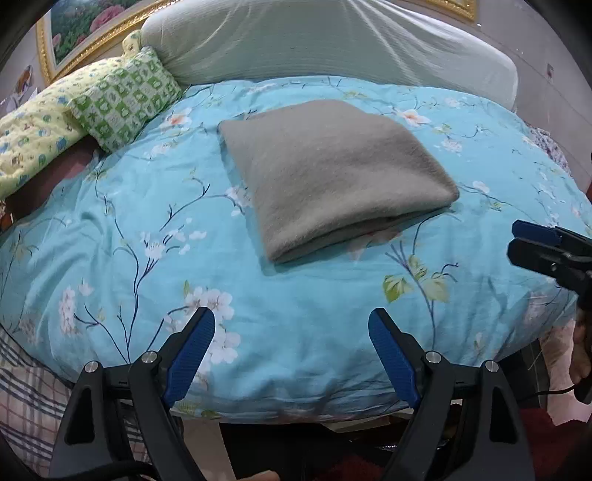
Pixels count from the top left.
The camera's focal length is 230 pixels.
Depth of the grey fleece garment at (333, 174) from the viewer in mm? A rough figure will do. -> 218 mm
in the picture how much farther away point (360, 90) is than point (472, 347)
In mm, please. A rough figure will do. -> 347 mm
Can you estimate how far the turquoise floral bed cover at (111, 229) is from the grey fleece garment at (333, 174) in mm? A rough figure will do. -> 297 mm
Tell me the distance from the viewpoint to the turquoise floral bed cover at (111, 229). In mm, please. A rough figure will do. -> 243 mm
